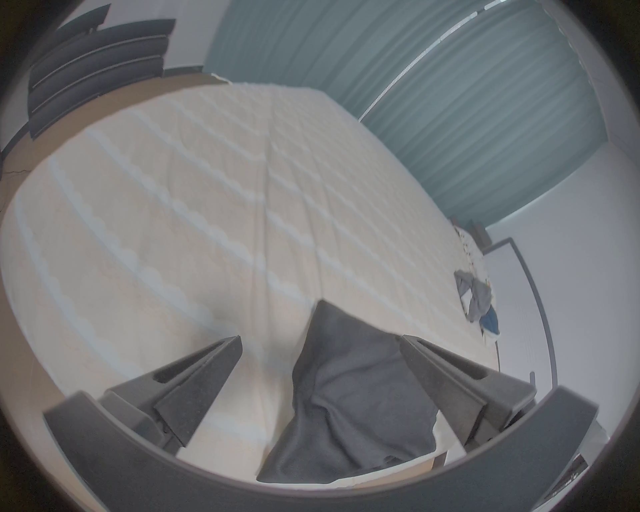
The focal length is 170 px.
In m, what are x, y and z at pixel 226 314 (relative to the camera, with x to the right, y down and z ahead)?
(-0.086, 0.054, 0.145)

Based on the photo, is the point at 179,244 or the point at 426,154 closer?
the point at 179,244

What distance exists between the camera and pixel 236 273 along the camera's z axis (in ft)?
0.55

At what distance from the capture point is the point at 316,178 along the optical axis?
321 millimetres

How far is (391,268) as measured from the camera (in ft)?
1.13

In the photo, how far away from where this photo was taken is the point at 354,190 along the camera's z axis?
39.1 cm

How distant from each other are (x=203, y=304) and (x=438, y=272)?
25.53 inches

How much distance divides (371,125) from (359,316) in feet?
4.88

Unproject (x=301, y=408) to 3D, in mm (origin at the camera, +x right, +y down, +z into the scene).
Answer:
(-16, 146, 132)

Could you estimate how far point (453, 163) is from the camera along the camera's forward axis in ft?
3.69

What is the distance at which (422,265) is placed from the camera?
45.7 cm

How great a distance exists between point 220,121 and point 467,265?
150.3 cm

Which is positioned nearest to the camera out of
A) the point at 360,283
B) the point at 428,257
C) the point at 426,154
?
the point at 360,283

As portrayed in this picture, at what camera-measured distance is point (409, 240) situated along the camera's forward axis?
0.46 metres

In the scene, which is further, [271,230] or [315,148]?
[315,148]

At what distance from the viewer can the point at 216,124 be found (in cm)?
22.8

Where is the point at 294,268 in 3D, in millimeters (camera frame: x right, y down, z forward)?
(-29, 16, 210)

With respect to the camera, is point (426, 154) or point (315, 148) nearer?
point (315, 148)

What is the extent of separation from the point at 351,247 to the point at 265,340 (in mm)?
198

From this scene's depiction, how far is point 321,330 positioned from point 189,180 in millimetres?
239

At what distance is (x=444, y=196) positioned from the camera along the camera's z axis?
4.480 ft

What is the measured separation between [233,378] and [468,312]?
82.6 centimetres

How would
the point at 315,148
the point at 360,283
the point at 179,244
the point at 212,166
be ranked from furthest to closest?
the point at 315,148 > the point at 360,283 > the point at 212,166 > the point at 179,244
